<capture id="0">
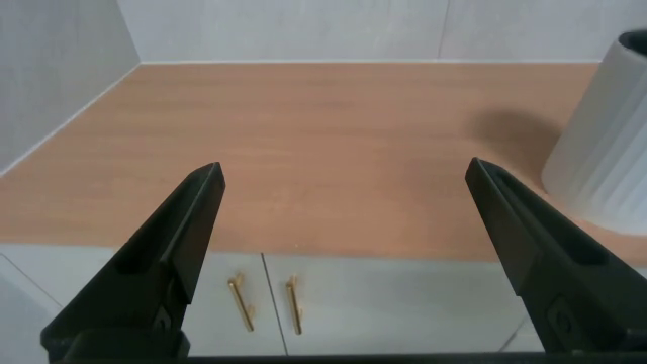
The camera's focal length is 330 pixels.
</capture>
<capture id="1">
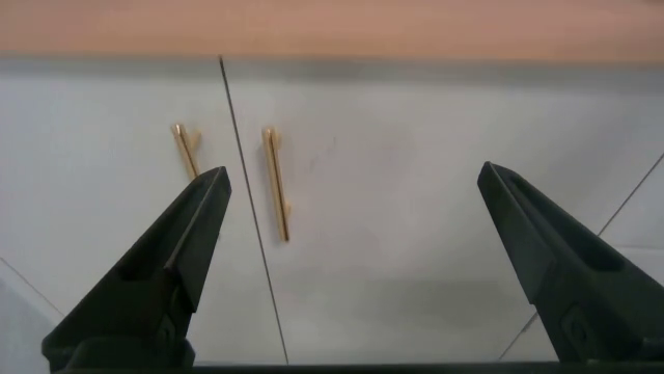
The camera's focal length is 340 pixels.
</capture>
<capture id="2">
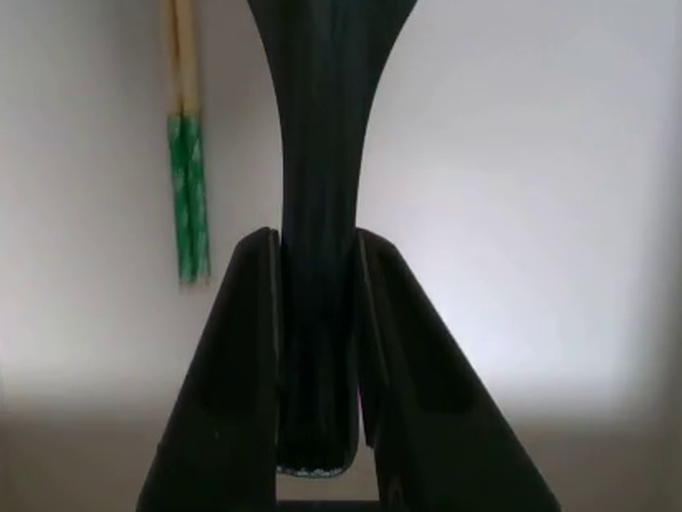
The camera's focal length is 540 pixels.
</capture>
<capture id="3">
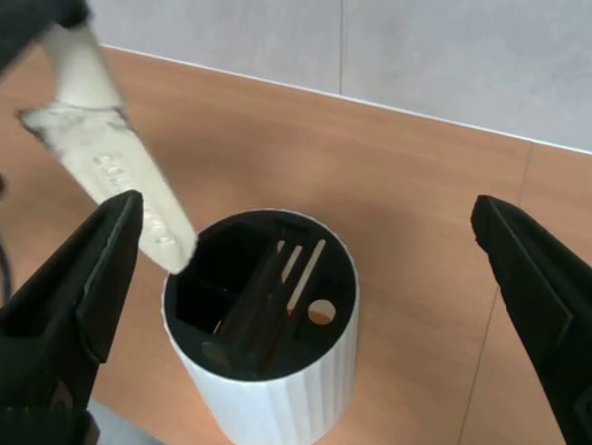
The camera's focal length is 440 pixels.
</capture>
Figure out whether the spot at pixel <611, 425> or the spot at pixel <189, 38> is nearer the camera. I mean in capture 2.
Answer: spot at pixel <189, 38>
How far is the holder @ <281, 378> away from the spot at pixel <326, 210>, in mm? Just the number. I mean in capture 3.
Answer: 379
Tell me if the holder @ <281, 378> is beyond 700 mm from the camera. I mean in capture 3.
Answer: No
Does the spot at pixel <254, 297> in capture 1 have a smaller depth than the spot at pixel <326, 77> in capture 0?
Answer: Yes
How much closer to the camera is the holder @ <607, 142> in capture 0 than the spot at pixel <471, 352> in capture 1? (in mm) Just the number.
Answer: 273
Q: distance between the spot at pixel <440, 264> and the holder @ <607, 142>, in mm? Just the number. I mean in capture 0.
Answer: 225
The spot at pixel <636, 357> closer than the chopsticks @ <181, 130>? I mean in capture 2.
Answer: No
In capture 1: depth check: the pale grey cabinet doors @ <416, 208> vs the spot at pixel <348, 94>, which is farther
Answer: pale grey cabinet doors @ <416, 208>
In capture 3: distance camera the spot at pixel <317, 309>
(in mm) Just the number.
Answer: 320
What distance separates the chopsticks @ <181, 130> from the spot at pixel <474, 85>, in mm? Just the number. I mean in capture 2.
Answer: 128
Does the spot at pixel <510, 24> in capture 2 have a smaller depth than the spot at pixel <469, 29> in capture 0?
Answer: Yes
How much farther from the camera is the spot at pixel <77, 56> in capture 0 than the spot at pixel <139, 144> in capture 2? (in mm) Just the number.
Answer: 446
